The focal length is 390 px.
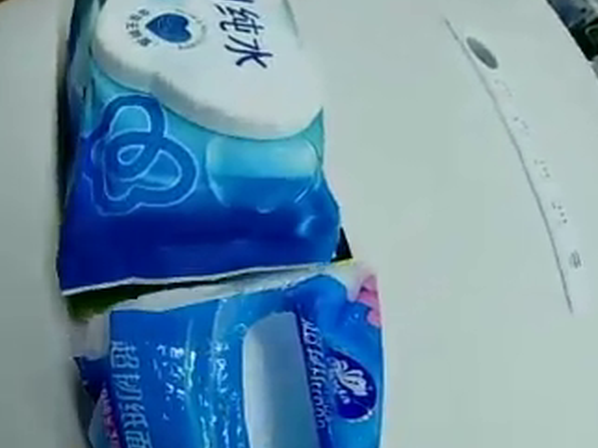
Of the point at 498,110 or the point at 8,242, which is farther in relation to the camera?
the point at 498,110

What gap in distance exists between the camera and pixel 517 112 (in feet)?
1.068

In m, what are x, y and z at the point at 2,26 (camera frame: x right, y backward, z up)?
(-0.155, -0.152, 0.120)

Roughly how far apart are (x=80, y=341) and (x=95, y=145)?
74mm

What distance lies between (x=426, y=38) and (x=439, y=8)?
3.30 inches

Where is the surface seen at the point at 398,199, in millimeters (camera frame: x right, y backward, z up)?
(54, -209, 14)

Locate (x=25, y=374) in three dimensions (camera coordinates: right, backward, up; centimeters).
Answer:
(-9.8, -10.8, -5.1)

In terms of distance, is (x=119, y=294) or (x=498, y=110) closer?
(x=119, y=294)

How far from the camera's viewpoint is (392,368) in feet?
0.563

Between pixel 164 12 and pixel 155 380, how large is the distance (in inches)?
4.26

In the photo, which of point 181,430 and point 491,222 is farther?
point 491,222

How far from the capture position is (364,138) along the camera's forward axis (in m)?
0.216

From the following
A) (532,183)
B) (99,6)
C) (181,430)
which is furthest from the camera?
(532,183)

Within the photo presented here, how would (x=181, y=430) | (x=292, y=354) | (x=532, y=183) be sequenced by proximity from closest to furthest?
(x=181, y=430) → (x=292, y=354) → (x=532, y=183)

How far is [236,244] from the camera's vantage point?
11.7 centimetres

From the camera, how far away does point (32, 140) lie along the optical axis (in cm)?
14.0

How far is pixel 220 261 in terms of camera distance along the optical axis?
0.118 m

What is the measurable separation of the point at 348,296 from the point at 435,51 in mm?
277

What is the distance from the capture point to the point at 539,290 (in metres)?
0.246

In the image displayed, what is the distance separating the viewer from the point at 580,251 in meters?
0.300

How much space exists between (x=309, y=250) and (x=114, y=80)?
8.2cm

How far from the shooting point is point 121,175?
94mm
